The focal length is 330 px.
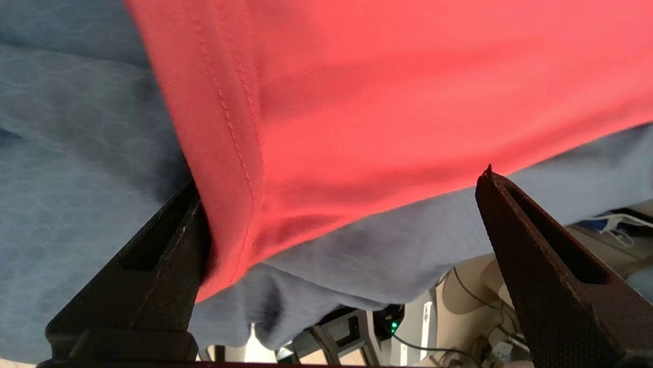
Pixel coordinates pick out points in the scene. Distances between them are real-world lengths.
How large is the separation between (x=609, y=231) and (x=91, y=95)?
1.61 m

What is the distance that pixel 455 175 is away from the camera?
16.6 cm

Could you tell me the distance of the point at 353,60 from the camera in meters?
0.12

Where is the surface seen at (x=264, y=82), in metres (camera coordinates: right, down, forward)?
(-0.020, -0.034, 0.106)

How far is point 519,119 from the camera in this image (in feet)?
0.57

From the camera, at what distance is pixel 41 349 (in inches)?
5.79

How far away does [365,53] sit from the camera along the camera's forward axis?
0.12 metres

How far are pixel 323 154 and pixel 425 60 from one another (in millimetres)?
58

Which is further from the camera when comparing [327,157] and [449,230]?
[449,230]

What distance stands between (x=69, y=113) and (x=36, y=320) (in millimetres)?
105

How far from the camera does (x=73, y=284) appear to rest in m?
0.13

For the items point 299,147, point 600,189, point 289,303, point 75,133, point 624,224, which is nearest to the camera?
point 75,133

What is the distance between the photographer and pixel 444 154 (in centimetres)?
16.0

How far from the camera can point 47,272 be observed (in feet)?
0.41

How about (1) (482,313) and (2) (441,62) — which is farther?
(1) (482,313)

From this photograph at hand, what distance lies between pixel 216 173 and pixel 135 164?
0.085ft

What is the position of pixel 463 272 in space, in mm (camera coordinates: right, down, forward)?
(548, 335, 1319)

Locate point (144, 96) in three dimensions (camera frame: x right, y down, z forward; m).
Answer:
(-0.052, -0.026, 0.093)

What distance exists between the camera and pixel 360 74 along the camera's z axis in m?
0.12

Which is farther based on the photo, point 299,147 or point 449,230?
point 449,230

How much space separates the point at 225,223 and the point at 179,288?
0.076ft

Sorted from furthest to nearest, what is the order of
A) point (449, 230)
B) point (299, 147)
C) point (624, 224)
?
point (624, 224)
point (449, 230)
point (299, 147)

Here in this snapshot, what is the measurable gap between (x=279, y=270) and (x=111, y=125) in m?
0.09
